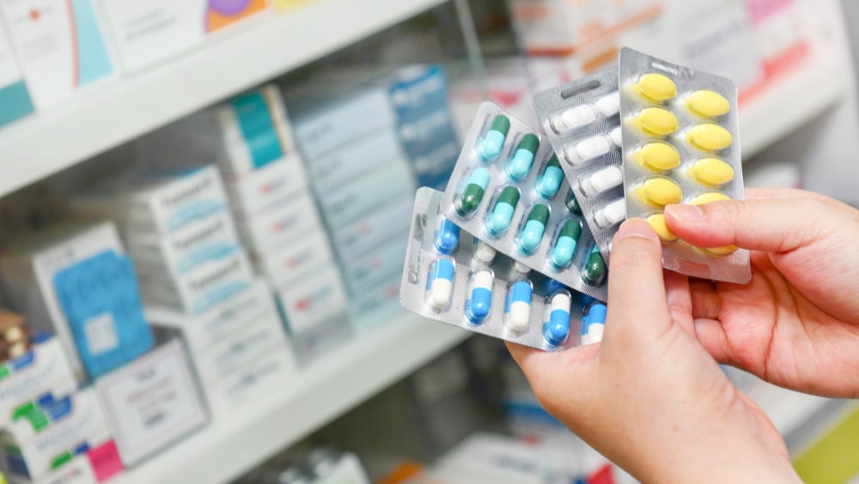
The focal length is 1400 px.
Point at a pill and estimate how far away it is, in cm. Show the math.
Location: (479, 297)
Opposite edges: (474, 323), (484, 270)
Apparent size = sqrt((484 - 474)^2 + (323 - 270)^2) = 54 px
Real size: about 1.9 cm
Distance = focal length * real size / apparent size = 1400 * 1.9 / 54 = 49.3 cm
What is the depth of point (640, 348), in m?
0.448
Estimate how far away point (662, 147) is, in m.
0.493
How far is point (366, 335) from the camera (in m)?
0.633
